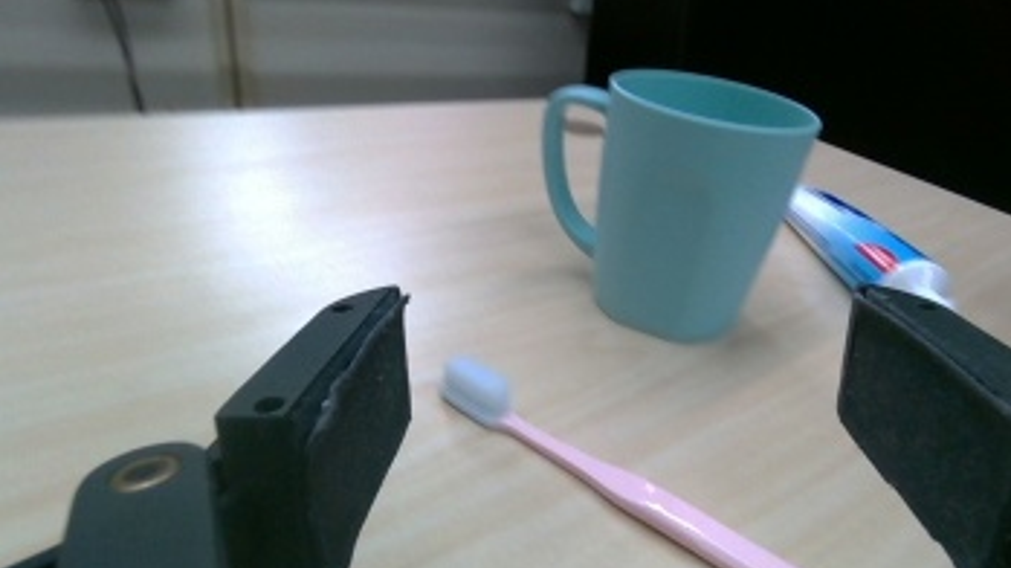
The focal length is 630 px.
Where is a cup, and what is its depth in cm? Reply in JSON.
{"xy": [708, 137], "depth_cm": 22.7}
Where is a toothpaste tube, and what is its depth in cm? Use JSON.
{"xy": [861, 247], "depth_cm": 34.1}
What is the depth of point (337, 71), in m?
1.456
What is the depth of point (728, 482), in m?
0.214
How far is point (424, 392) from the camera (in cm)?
22.9
